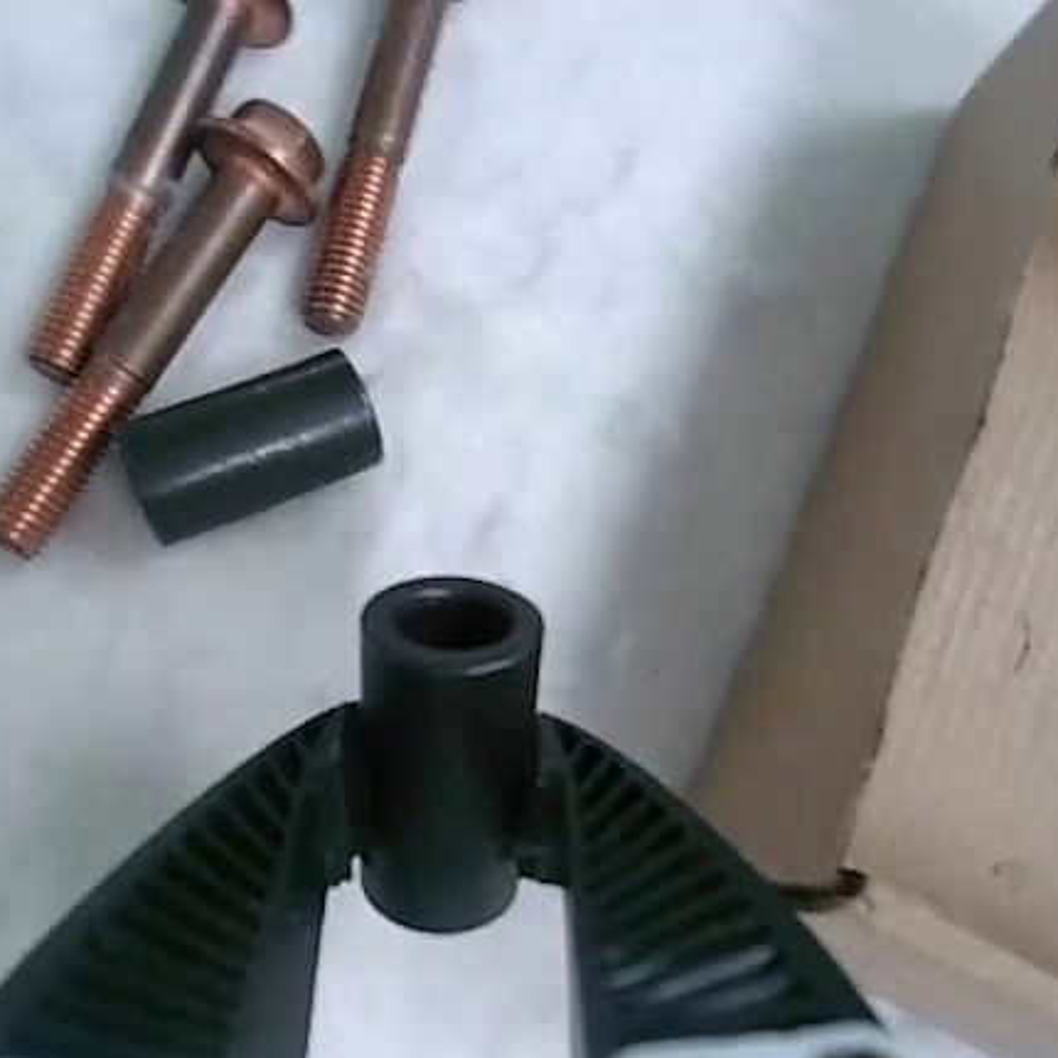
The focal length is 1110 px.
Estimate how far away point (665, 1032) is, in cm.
8.4
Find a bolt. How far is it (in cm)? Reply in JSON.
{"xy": [262, 153], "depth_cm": 16.4}
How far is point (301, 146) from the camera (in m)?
0.168
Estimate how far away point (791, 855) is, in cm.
12.9
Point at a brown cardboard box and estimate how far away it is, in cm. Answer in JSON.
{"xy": [990, 702], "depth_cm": 17.8}
